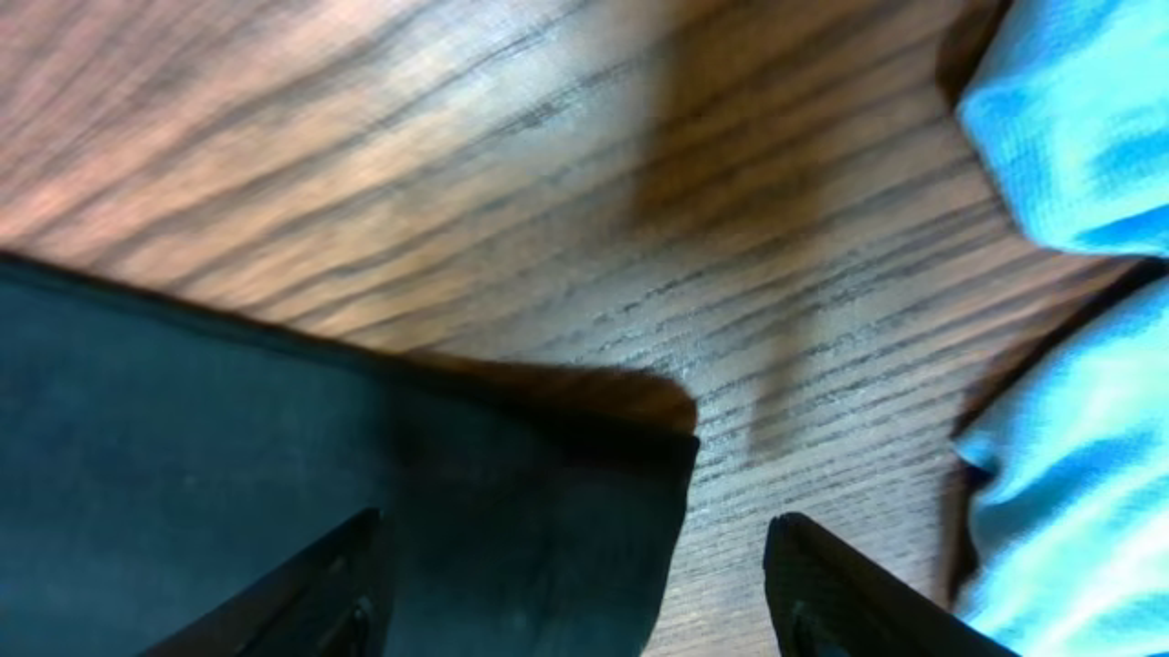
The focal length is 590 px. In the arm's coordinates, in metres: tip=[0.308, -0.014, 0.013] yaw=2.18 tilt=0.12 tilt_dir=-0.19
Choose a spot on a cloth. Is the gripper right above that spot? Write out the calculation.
Cloth: pixel (1065, 99)
Spot straight below the gripper: (585, 478)
Gap right in the picture ≈ 0.056 m
Gap up in the picture ≈ 0.067 m
Picture right, in the arm's axes = (cos(yaw), sin(yaw)) = (cos(2.18), sin(2.18)) = (-0.572, 0.820)
Picture up, in the arm's axes = (-sin(yaw), cos(yaw)) = (-0.820, -0.572)
Move = gap right * picture right + gap up * picture up = 0.056 * (-0.572, 0.820) + 0.067 * (-0.820, -0.572) = (-0.087, 0.008) m
Target = tip + move = (0.308, -0.014) + (-0.087, 0.008) = (0.221, -0.006) m
Length of the move = sqrt((-0.087)^2 + 0.008^2) = 0.087 m
Lined up (within 0.02 m)? 0.087 >= 0.02, so no
